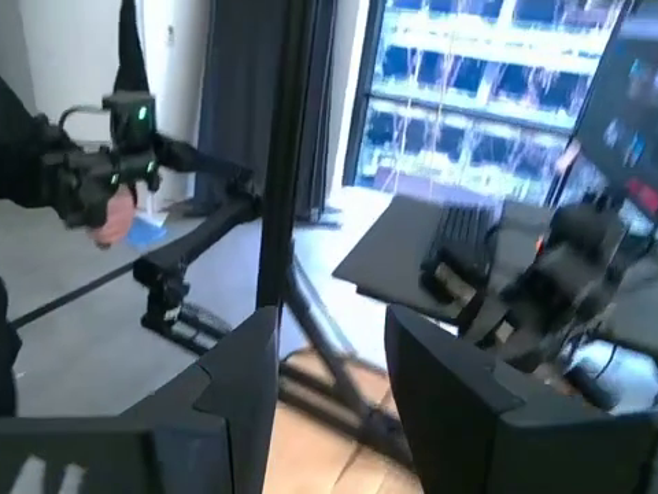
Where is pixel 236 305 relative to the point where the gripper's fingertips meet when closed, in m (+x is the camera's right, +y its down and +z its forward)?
(-0.508, 0.297, 2.264)

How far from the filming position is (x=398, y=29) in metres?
3.38

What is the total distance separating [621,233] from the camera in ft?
1.36

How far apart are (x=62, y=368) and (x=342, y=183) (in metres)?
2.73

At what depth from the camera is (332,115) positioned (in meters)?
3.35

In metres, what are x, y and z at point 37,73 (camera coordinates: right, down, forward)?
(-2.155, -1.285, 3.080)

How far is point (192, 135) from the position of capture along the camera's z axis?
327.5cm

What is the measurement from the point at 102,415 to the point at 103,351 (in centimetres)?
36.4

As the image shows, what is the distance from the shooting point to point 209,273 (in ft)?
8.55

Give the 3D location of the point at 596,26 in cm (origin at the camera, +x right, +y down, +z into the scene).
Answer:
(169.4, -140.0, 291.7)

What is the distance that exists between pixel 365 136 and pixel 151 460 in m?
3.88

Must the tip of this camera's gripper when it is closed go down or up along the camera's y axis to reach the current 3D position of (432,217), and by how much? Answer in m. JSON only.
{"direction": "up", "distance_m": 0.111}

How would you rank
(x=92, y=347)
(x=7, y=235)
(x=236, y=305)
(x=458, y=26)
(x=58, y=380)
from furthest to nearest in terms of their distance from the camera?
1. (x=458, y=26)
2. (x=7, y=235)
3. (x=236, y=305)
4. (x=92, y=347)
5. (x=58, y=380)

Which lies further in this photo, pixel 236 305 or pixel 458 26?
pixel 458 26

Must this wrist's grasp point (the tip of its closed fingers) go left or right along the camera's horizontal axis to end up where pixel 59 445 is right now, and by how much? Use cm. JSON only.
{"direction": "left", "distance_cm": 2.3}

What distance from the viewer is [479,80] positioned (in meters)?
3.29

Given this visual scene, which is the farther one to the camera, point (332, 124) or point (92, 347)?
point (332, 124)

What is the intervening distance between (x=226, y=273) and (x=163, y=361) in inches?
31.01

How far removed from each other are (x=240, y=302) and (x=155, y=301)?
160.1 centimetres

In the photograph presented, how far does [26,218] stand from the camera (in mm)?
2851

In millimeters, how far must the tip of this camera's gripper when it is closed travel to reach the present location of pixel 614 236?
395

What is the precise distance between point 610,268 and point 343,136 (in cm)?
335.7

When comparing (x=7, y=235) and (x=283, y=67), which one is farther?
(x=7, y=235)

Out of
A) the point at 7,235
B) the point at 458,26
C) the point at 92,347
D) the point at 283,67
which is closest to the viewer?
the point at 283,67

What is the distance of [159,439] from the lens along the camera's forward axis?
0.04m

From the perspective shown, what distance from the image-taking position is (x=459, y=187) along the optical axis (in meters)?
3.60

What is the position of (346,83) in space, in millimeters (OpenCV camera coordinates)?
(123, -1252, 3389)
